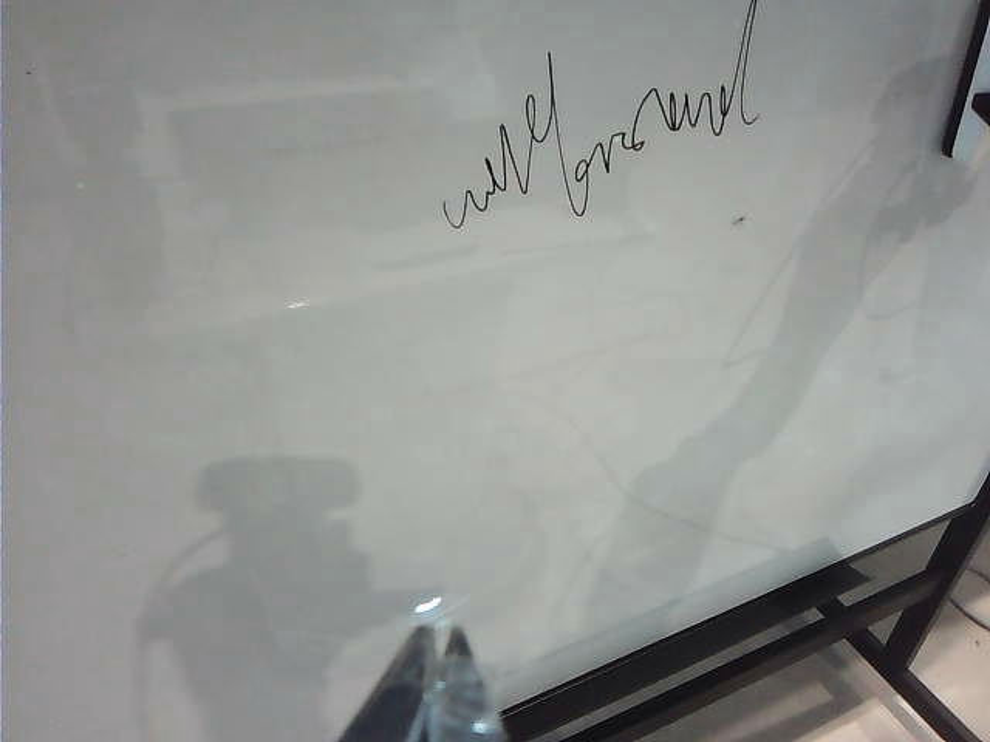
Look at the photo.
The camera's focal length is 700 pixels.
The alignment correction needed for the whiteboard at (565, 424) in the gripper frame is 0.045 metres to the right and 0.182 metres down.
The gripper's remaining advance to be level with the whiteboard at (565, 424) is 0.336 metres.
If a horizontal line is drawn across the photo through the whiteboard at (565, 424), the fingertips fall below it.
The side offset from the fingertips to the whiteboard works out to 0.045 metres to the right.
